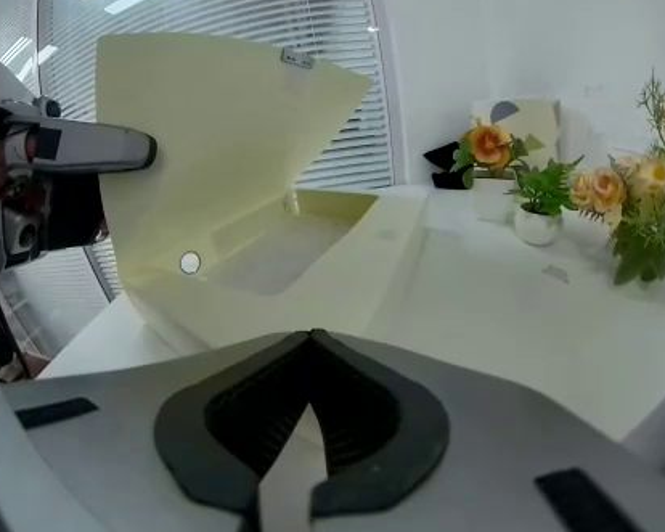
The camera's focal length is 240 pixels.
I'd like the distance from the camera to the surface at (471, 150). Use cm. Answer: about 28.7cm
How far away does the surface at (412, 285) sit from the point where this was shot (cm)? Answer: about 24.9cm
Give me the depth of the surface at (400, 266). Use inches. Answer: about 7.8in
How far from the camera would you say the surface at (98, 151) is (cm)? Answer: about 8.8cm
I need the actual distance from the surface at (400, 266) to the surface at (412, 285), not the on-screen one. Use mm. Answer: about 60mm
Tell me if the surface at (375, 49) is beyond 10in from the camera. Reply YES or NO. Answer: YES
